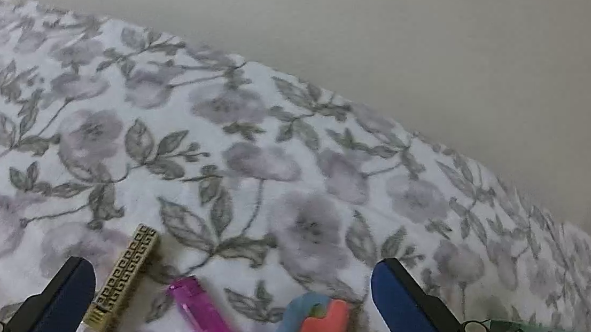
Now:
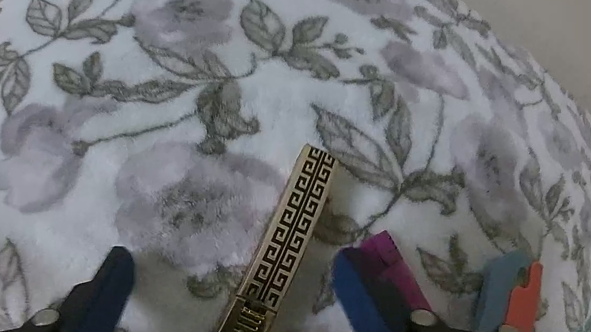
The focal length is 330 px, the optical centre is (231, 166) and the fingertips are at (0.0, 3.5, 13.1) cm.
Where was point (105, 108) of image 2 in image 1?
[38, 199]
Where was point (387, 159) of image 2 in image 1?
[207, 230]
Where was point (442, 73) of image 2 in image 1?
[278, 162]
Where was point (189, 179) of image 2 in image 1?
[81, 243]
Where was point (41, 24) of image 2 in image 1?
[2, 136]
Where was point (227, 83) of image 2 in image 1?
[108, 185]
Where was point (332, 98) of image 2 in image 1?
[172, 192]
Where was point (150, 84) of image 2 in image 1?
[64, 185]
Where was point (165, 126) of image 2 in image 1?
[71, 212]
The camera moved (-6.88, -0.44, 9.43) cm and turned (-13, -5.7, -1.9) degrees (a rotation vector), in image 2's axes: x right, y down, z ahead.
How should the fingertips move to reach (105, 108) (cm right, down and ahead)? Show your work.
Same point in image 1: (38, 199)
Lens distortion: too large to triangulate
Estimated depth ≈ 14.7 cm
Right of the camera ≈ -6.0 cm
Down from the camera ≈ -2.8 cm
From the fingertips = (right, down, depth) - fingertips = (-6.0, -2.8, 14.7) - (0.0, 3.5, 13.1) = (-6.0, -6.3, 1.6) cm
Would the fingertips close on that exact spot? no
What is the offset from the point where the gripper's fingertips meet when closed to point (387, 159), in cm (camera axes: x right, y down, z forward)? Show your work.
Same point in image 1: (207, 230)
Lens distortion: too large to triangulate
Estimated depth ≈ 14.6 cm
Right of the camera ≈ 7.5 cm
Down from the camera ≈ -0.4 cm
From the fingertips = (right, down, depth) - fingertips = (7.5, -0.4, 14.6) - (0.0, 3.5, 13.1) = (7.5, -3.9, 1.5) cm
Would the fingertips close on that exact spot? no
